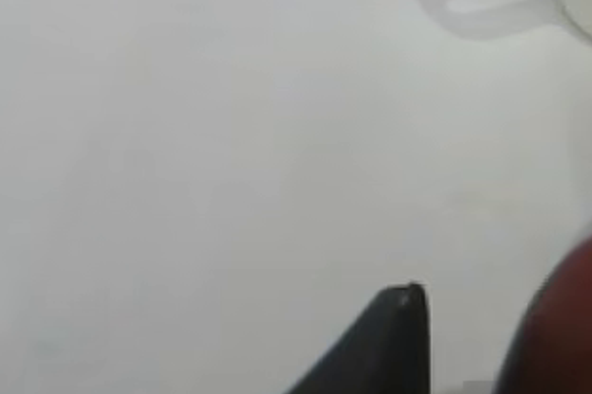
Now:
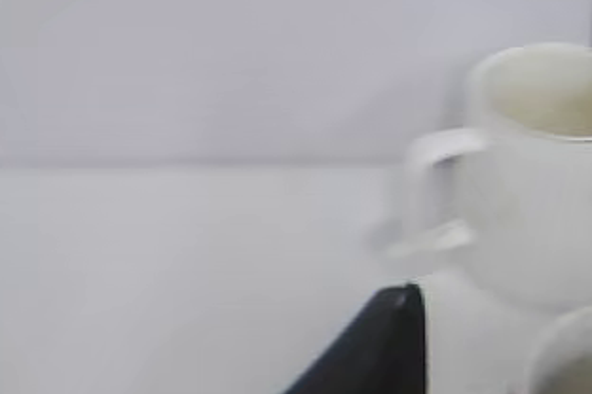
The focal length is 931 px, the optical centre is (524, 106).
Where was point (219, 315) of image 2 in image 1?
[181, 87]
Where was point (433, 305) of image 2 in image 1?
[529, 74]
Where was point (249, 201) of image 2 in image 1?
out of view
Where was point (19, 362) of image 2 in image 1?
out of view
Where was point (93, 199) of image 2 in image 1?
out of view
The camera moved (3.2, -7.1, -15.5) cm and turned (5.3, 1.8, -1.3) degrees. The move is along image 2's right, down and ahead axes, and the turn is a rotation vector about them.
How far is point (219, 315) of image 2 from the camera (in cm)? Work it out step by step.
Same point in image 1: (181, 87)
Lens distortion: small
With the camera's turn undone = (181, 87) rotated by (-5.3, -1.8, 1.3) degrees = (146, 165)
Shift in y = 165 - 315 = -150 px
Pixels from centre = 165 - 106 = 59 px
Depth = (focal length × move down - pixels from centre × move ahead) / shift = (931 × (-7.1) - 59 × (-15.5)) / (-150) = (-6610.1 - (-914.5)) / (-150) = -5695.6 / (-150) = 38.0 cm
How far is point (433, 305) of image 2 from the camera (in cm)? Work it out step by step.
Same point in image 1: (529, 74)
Lens distortion: small
With the camera's turn undone = (529, 74) rotated by (-5.3, -1.8, 1.3) degrees = (499, 160)
Shift in y = 160 - 305 = -145 px
Pixels from centre = 160 - 106 = 54 px
Depth = (focal length × move down - pixels from centre × move ahead) / shift = (931 × (-7.1) - 54 × (-15.5)) / (-145) = (-6610.1 - (-837)) / (-145) = -5773.1 / (-145) = 39.8 cm
